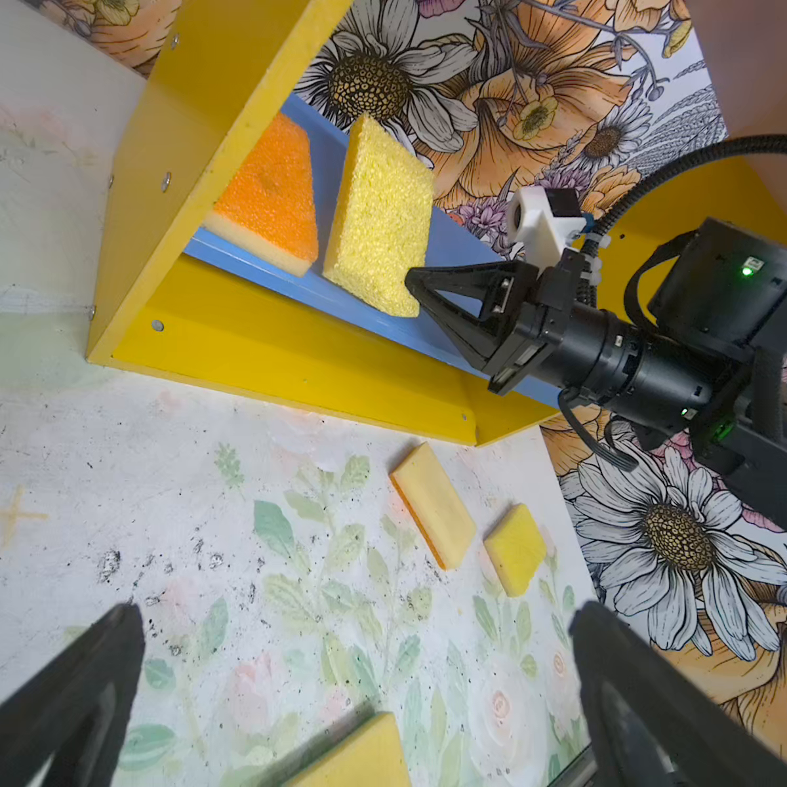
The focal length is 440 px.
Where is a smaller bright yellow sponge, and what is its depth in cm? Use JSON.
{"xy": [365, 761], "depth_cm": 31.5}
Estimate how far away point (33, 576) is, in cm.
24.6
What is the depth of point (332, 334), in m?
0.496
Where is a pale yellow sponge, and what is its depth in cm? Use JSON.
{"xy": [378, 241], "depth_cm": 29.9}
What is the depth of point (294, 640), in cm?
33.7
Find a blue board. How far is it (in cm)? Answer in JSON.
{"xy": [212, 244], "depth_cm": 24.1}
